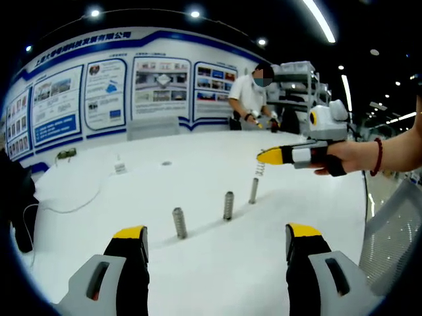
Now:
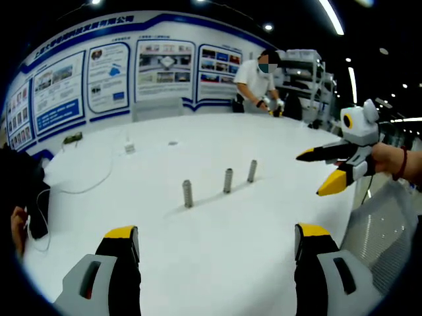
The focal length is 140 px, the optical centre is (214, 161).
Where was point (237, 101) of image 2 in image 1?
[233, 119]
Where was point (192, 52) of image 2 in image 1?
[188, 70]
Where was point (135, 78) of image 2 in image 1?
[131, 95]
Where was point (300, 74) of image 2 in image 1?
[295, 87]
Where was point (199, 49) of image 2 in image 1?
[195, 66]
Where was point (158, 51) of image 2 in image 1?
[154, 68]
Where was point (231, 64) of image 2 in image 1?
[227, 82]
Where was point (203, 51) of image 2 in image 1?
[199, 69]
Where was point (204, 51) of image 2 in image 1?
[199, 68]
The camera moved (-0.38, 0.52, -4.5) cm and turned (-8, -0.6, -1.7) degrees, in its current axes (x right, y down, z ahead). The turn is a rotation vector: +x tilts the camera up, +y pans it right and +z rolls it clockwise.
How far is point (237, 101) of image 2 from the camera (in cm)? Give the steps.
In image 1: (233, 119)
Lens distortion: too large to triangulate
Depth ~ 155.7 cm
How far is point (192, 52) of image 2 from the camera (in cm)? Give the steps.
In image 1: (188, 70)
Lens distortion: too large to triangulate
Depth ~ 177.1 cm
